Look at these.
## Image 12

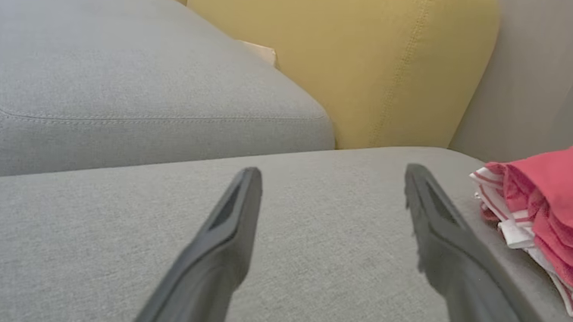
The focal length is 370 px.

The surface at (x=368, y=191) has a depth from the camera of 388 millimetres.
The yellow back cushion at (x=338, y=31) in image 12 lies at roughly 771 millimetres from the camera.
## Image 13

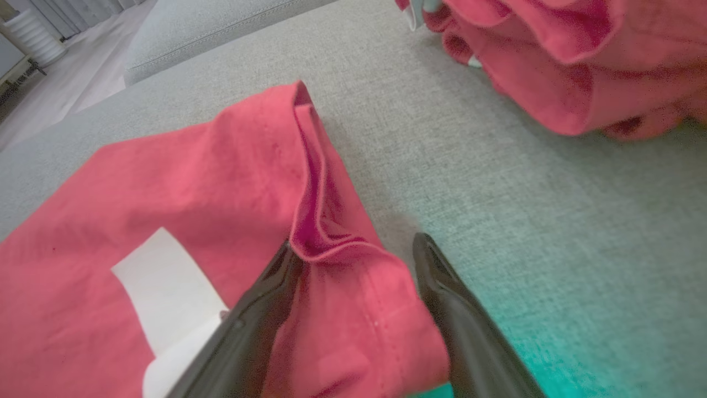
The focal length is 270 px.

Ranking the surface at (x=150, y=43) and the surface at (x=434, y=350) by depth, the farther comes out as the surface at (x=150, y=43).
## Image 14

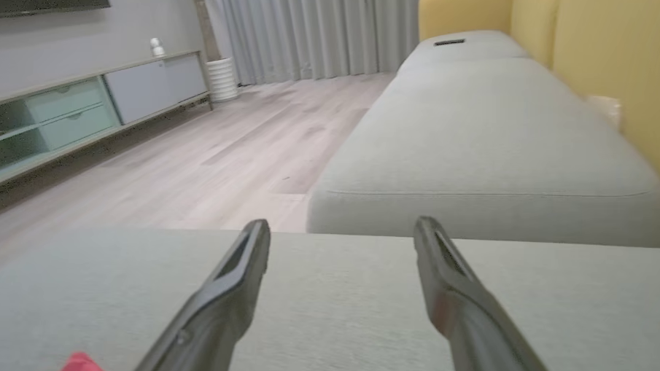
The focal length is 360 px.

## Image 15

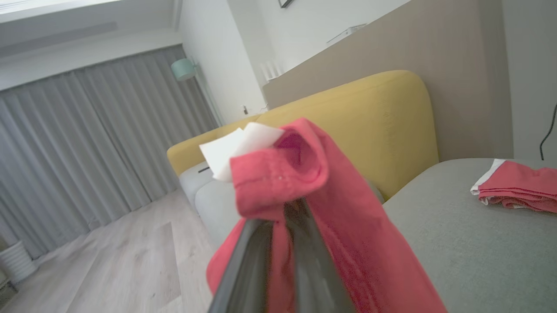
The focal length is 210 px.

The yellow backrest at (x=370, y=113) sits 746 millimetres from the camera.
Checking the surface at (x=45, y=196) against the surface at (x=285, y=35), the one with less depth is the surface at (x=285, y=35).
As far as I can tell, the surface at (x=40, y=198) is 2621 millimetres from the camera.
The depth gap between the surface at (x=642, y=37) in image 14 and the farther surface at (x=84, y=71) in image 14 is 1803 millimetres.
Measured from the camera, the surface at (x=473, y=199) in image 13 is 101 millimetres away.
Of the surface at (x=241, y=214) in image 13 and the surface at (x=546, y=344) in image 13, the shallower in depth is the surface at (x=546, y=344) in image 13.
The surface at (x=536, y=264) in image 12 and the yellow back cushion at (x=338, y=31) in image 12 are 592 millimetres apart.
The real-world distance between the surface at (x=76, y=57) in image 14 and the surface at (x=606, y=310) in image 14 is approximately 2984 millimetres.
